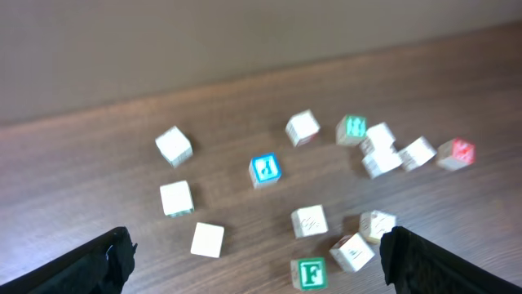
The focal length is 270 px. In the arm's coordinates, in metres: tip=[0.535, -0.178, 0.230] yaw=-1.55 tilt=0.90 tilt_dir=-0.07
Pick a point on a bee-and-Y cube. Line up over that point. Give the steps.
Bee-and-Y cube: pixel (308, 220)
Going straight down, the gripper lands at: (235, 262)
Offset right in the picture ~ 0.080 m
Offset up in the picture ~ 0.045 m
Picture right, in the arm's axes = (cos(yaw), sin(yaw)) = (cos(-1.55), sin(-1.55)) = (0.021, -1.000)
Picture up, in the arm's axes = (-sin(yaw), cos(yaw)) = (1.000, 0.021)
Move = offset right * picture right + offset up * picture up = 0.080 * (0.021, -1.000) + 0.045 * (1.000, 0.021) = (0.047, -0.079) m
Goal = tip + move = (0.535, -0.178) + (0.047, -0.079) = (0.582, -0.257) m
Length of the move = sqrt(0.047**2 + (-0.079)**2) = 0.092 m
Lined up before the move (within 0.02 m)? 0.092 >= 0.02, so no
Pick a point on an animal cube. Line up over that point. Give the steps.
Animal cube: pixel (303, 126)
Going straight down, the gripper lands at: (235, 262)
Offset right in the picture ~ 0.079 m
Offset up in the picture ~ 0.164 m
Picture right, in the arm's axes = (cos(yaw), sin(yaw)) = (cos(-1.55), sin(-1.55)) = (0.021, -1.000)
Picture up, in the arm's axes = (-sin(yaw), cos(yaw)) = (1.000, 0.021)
Move = offset right * picture right + offset up * picture up = 0.079 * (0.021, -1.000) + 0.164 * (1.000, 0.021) = (0.166, -0.076) m
Goal = tip + move = (0.535, -0.178) + (0.166, -0.076) = (0.701, -0.254) m
Length of the move = sqrt(0.166**2 + (-0.076)**2) = 0.183 m
Lined up before the move (within 0.02 m)? 0.183 >= 0.02, so no
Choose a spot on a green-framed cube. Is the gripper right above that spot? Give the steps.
Green-framed cube: pixel (308, 268)
Going straight down, the gripper lands at: (235, 262)
Offset right in the picture ~ 0.078 m
Offset up in the picture ~ -0.006 m
Picture right, in the arm's axes = (cos(yaw), sin(yaw)) = (cos(-1.55), sin(-1.55)) = (0.021, -1.000)
Picture up, in the arm's axes = (-sin(yaw), cos(yaw)) = (1.000, 0.021)
Move = offset right * picture right + offset up * picture up = 0.078 * (0.021, -1.000) + (-0.006) * (1.000, 0.021) = (-0.004, -0.078) m
Goal = tip + move = (0.535, -0.178) + (-0.004, -0.078) = (0.531, -0.256) m
Length of the move = sqrt((-0.004)**2 + (-0.078)**2) = 0.078 m
Lined up (within 0.02 m)? 0.078 >= 0.02, so no
